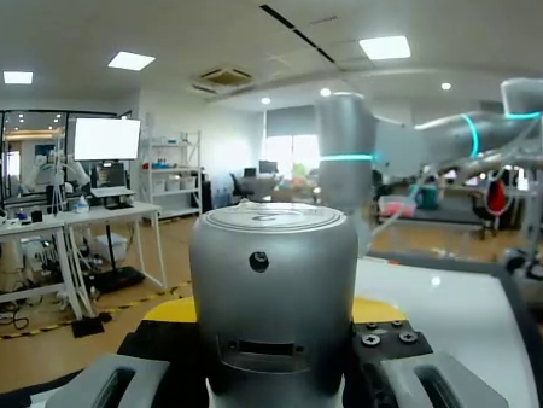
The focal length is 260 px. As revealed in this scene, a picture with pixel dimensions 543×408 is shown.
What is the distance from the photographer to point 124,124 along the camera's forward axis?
1.880 meters

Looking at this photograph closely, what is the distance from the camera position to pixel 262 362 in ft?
0.218

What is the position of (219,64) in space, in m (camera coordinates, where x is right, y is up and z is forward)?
(-0.819, 2.111, 3.430)

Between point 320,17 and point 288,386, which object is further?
point 320,17

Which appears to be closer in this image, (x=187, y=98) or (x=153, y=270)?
(x=153, y=270)

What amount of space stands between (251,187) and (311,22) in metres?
3.862

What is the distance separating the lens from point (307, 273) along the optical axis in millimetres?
64

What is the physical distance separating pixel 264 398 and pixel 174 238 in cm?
375.9

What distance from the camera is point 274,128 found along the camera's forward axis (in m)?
5.655

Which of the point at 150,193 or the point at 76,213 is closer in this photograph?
the point at 76,213

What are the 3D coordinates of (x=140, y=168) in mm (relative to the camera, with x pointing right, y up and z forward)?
(-2470, 638, 4343)

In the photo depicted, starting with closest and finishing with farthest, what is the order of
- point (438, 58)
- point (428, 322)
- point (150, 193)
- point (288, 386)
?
point (288, 386)
point (428, 322)
point (438, 58)
point (150, 193)

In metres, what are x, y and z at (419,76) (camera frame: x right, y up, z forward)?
(2.330, 1.983, 3.176)

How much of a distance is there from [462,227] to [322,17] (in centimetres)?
237.4

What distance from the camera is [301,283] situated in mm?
64

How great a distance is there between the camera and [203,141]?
530.2 centimetres

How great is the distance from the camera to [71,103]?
384.1cm

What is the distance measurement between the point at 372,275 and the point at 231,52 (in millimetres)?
3386

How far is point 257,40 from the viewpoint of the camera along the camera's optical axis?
8.849 feet

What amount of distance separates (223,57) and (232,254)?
12.541ft

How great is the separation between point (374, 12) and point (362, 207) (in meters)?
2.567

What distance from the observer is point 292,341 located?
0.065 metres

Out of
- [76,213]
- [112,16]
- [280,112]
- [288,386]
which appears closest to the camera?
[288,386]
